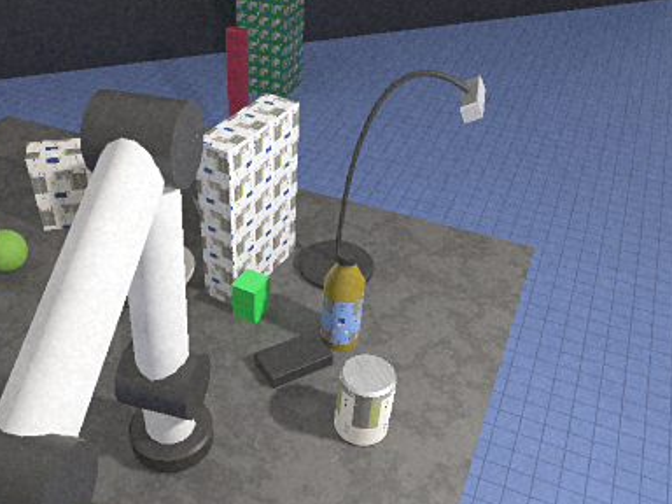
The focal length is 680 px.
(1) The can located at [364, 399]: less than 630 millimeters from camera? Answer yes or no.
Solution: No
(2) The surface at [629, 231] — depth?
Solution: Approx. 2445 millimeters
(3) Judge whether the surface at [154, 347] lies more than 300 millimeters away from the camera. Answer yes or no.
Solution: Yes
